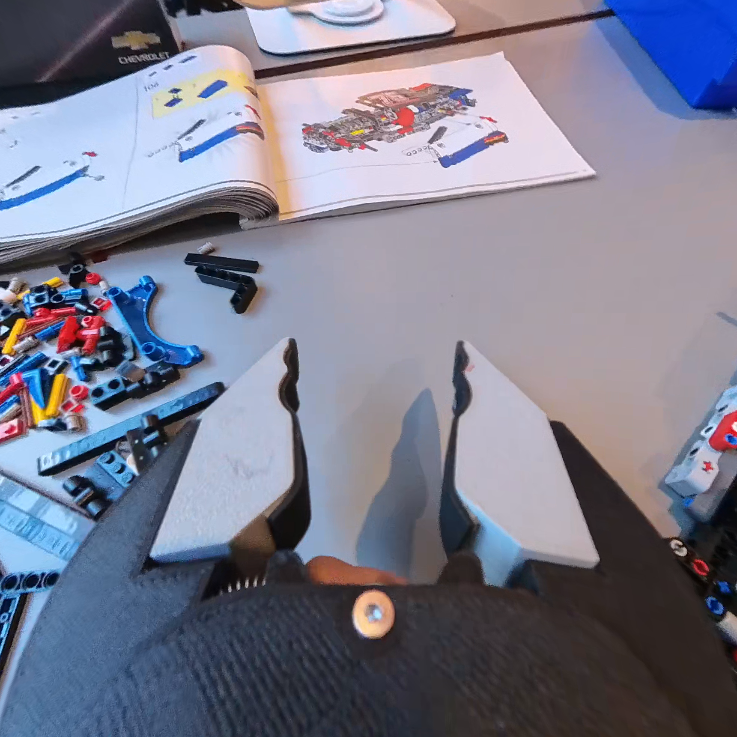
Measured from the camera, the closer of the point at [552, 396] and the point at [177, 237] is the point at [552, 396].
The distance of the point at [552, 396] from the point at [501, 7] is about 53 cm.
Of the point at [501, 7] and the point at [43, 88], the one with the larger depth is the point at [501, 7].
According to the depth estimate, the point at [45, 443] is 17 cm from the camera.
